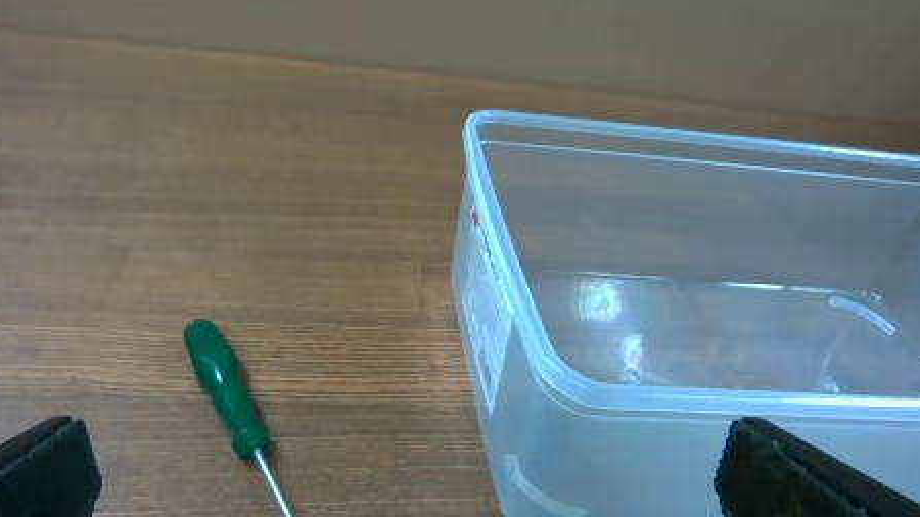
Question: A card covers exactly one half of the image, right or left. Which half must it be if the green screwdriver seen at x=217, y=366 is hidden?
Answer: Left.

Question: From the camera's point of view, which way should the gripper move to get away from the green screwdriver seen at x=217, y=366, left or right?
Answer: Right.

